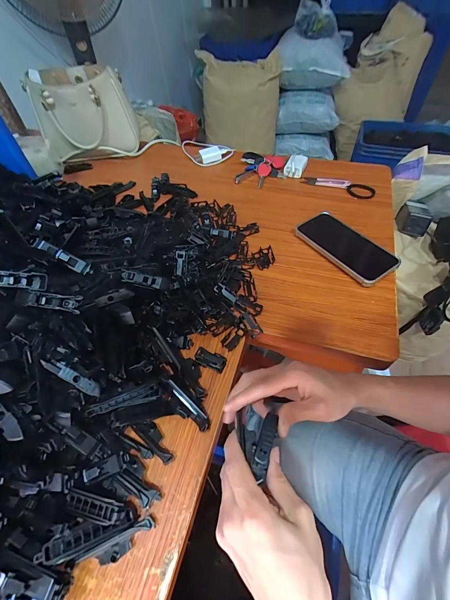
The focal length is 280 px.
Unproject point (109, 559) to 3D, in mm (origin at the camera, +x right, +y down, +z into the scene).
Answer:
(-107, 240, 262)

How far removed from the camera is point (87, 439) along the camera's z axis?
0.970 feet

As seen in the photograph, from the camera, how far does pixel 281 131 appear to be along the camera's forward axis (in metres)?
1.753

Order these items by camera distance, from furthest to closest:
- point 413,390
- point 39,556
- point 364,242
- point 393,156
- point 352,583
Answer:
point 393,156
point 364,242
point 352,583
point 413,390
point 39,556

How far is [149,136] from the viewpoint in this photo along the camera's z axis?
0.978m

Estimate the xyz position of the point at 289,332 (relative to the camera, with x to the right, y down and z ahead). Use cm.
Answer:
(9.2, 4.6, 40.2)

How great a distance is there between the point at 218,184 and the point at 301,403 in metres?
0.522

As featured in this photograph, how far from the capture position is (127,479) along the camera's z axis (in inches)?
11.45

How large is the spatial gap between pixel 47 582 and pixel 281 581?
7.52 inches

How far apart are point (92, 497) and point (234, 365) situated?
202mm

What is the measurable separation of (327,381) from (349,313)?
0.560ft

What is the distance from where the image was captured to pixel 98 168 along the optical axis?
69.1 centimetres

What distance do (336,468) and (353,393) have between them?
19.2 cm

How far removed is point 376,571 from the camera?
30.6 cm

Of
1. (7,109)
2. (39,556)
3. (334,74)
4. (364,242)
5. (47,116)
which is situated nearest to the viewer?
(39,556)

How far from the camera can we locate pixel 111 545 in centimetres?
26.5

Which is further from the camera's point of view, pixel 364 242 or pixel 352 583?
pixel 364 242

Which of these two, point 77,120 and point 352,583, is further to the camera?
point 77,120

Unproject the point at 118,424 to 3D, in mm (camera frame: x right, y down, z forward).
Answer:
(-113, 132, 302)

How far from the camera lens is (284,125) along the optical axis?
173.1 centimetres

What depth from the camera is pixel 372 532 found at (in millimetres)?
339

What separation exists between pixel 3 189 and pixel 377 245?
617 mm
